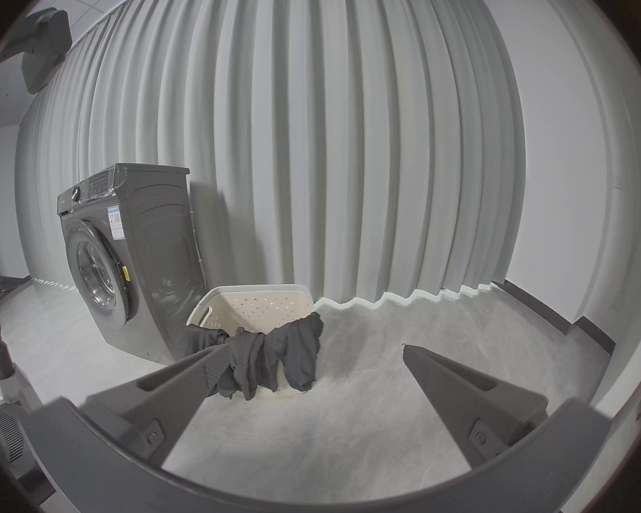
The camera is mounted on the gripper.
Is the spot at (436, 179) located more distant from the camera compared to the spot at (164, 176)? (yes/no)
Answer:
Yes
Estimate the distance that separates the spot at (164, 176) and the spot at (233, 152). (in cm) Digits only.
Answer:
38.1
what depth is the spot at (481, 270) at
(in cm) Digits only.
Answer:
114.9
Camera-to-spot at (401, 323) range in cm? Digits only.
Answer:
97.4
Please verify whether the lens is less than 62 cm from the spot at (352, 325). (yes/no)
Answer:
No
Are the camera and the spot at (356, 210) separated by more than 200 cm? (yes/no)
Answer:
No
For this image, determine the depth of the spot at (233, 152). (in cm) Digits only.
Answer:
81.7
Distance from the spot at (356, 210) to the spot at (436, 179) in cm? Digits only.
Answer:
54.1
